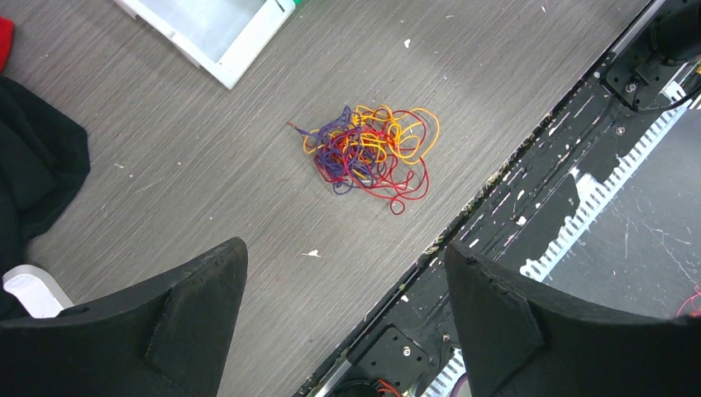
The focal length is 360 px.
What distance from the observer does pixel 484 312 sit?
103mm

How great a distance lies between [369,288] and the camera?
439 mm

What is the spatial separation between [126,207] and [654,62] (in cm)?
67.7

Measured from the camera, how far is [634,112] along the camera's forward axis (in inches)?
18.19

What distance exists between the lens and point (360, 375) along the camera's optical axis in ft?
1.408

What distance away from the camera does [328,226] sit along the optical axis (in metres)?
0.433

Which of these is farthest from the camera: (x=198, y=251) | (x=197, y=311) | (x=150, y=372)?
(x=198, y=251)

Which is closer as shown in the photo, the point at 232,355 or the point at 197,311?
the point at 197,311

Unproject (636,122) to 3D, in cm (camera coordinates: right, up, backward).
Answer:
(37.6, 10.2, -46.4)

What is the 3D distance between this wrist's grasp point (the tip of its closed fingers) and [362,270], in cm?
29.7

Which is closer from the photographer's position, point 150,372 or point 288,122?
point 150,372

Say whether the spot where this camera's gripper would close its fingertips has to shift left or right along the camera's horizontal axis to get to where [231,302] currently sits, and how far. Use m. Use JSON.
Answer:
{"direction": "left", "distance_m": 0.040}

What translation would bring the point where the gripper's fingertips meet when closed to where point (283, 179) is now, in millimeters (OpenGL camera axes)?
(-77, 44, -277)

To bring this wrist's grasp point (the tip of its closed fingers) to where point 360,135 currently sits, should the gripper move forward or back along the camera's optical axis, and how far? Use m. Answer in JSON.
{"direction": "forward", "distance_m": 0.231}

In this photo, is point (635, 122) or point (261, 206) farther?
point (635, 122)

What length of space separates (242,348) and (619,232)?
1.648 feet

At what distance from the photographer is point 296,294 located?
0.431m

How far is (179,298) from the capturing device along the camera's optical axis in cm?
8.9

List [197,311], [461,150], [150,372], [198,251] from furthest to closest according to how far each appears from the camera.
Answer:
[461,150], [198,251], [197,311], [150,372]

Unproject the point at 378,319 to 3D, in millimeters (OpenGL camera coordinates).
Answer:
(35, -147, -440)

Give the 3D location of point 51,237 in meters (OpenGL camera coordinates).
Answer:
(-0.341, -0.042, -0.403)

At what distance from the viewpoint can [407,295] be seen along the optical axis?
0.443 metres

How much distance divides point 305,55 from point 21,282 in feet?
1.307

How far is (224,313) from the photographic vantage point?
0.397 ft

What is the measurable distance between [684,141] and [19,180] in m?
0.784

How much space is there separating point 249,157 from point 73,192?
0.649ft

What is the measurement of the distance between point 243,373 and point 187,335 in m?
0.384
